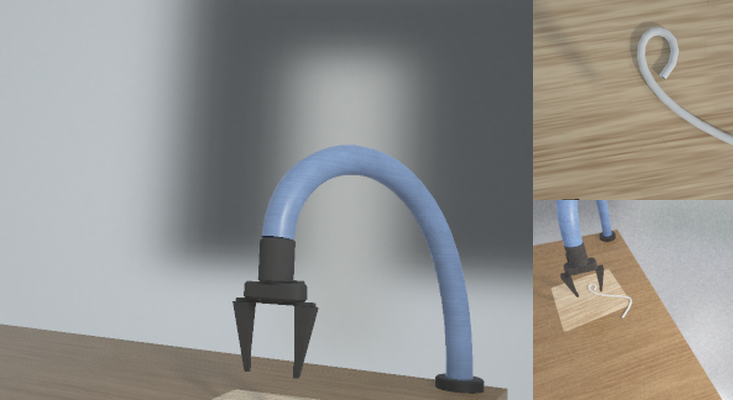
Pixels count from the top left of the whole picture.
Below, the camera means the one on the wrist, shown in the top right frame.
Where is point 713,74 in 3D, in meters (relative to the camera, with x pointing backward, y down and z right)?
(-0.171, -0.022, 0.067)

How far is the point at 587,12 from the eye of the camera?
16.9cm

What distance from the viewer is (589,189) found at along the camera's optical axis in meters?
0.17

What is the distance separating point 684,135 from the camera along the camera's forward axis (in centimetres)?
17.1

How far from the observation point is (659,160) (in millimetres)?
170

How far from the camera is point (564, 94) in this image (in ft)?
0.55

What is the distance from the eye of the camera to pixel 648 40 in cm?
17.0

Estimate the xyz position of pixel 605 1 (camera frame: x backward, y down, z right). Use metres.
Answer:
(-0.169, -0.081, -0.023)

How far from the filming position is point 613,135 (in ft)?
0.56

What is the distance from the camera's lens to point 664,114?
170mm

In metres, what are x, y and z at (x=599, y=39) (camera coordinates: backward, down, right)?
(-0.169, -0.050, -0.028)

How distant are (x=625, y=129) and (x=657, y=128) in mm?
26

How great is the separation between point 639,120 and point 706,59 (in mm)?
76

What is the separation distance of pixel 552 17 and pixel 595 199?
0.505ft

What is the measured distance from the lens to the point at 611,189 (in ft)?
0.56

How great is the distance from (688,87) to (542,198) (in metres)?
0.15

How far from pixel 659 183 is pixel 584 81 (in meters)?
0.10
